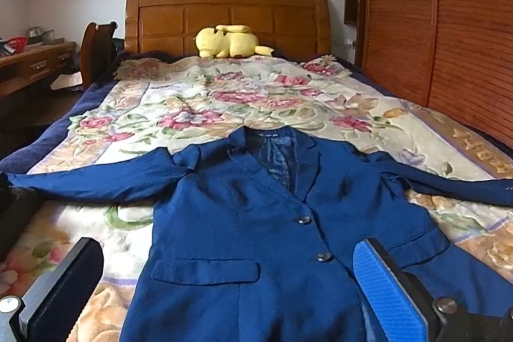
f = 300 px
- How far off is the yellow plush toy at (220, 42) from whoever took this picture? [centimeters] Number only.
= 163.8
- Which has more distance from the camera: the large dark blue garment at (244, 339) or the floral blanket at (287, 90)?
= floral blanket
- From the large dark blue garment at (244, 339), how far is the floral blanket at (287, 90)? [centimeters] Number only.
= 113.4
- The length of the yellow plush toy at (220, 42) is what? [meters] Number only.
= 0.362
